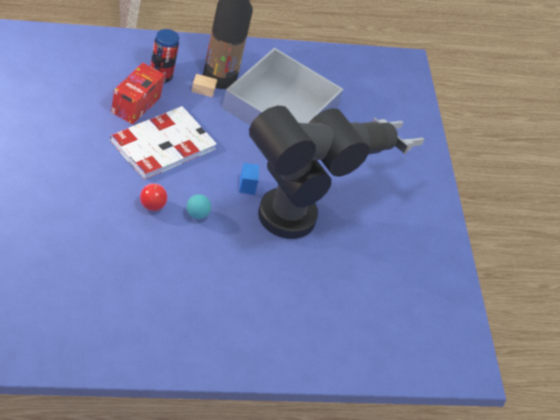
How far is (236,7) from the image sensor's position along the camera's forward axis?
3.841m

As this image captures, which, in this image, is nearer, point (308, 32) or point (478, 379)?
point (478, 379)

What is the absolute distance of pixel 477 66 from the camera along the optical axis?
5679 mm

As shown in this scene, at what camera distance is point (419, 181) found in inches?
154.89

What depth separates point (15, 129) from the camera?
3800 mm

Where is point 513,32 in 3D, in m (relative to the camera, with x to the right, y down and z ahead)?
(0.846, -0.643, 5.842)

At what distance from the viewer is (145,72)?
12.780ft

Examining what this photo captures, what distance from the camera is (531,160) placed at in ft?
17.748

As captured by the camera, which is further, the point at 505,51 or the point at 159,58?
the point at 505,51

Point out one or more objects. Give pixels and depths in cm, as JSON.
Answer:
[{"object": "ball", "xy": [199, 206], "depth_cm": 367.7}, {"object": "box", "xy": [137, 93], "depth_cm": 384.2}]

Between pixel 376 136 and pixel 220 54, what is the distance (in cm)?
50.9

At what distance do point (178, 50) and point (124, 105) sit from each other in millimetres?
207

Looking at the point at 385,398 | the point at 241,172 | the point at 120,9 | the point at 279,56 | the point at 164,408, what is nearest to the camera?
the point at 385,398

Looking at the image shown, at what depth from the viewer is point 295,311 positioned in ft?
11.770

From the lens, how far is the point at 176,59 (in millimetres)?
3961

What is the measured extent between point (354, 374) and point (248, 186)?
0.550 m

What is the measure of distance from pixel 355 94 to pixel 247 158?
39.0 cm

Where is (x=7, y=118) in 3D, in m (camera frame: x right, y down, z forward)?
(-0.646, -0.217, 3.818)
